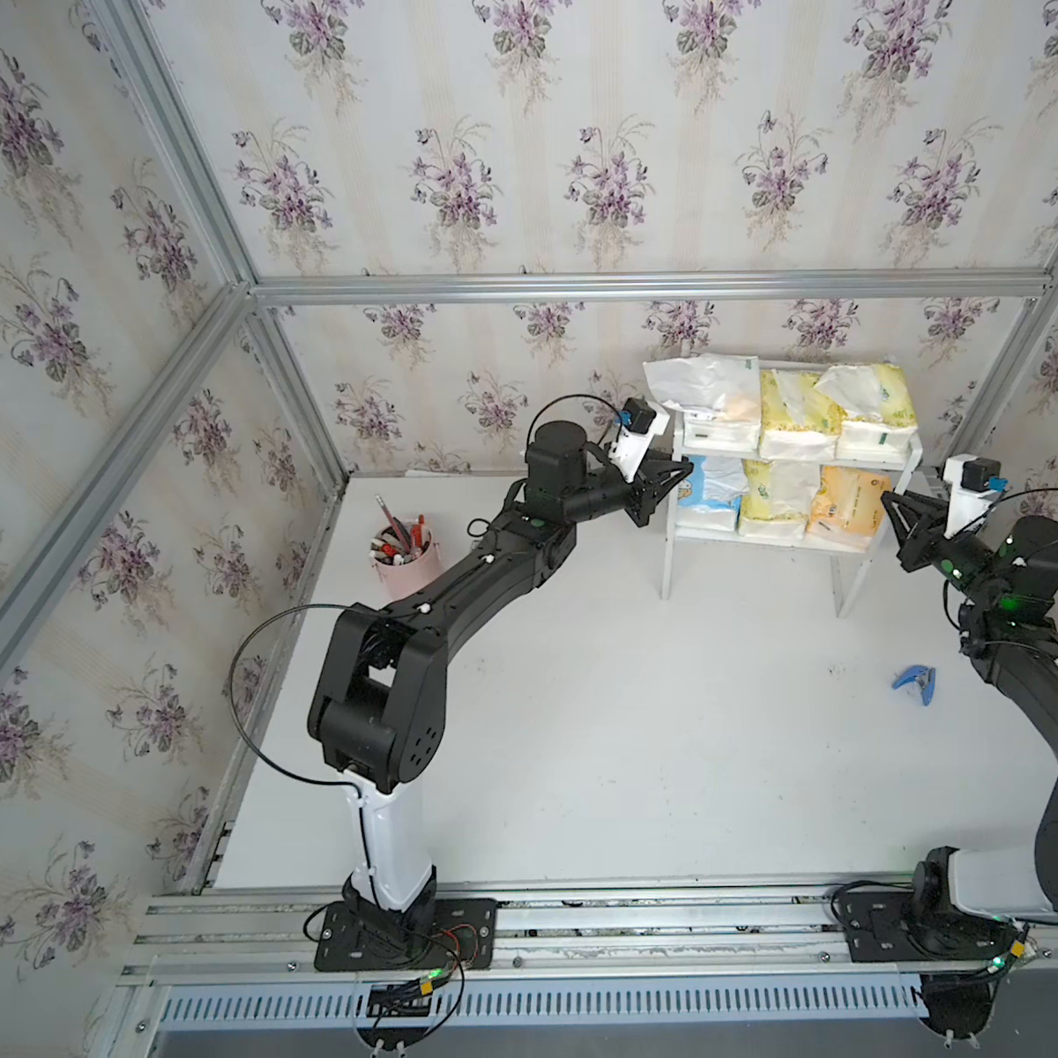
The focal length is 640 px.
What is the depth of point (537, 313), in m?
1.025
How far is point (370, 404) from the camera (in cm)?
114.0
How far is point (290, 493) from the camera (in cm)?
111.0
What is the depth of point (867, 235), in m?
0.945
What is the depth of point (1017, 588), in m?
0.651
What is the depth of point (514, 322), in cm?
103.3
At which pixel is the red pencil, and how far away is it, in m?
(396, 522), 0.994 m
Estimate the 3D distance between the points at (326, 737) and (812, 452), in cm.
59.1
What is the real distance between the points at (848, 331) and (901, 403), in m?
0.327
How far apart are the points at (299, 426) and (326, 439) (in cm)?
5.5
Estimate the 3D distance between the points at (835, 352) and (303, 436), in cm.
93.7
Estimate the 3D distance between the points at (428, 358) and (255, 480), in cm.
33.4
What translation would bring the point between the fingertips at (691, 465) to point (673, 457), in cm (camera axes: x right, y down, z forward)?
-2.5, -0.9, -2.0
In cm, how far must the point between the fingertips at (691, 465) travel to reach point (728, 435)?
7.5
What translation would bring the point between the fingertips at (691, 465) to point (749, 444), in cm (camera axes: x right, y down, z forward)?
6.5, -2.1, -4.7
